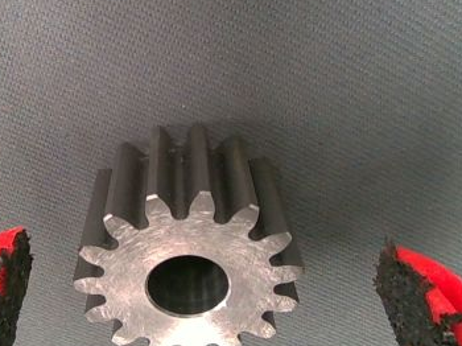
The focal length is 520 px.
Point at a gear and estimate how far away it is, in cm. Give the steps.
Pixel: (230, 268)
Edge pixels: (86, 224), (302, 267)
Apparent size = sqrt((302 - 86)^2 + (267 - 224)^2) = 220 px
Real size ≈ 4.1 cm
Distance from the camera = focal length * real size / apparent size = 520 * 4.1 / 220 = 9.7 cm
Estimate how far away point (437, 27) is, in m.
0.099
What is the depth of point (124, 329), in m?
0.102
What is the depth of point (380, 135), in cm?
11.0
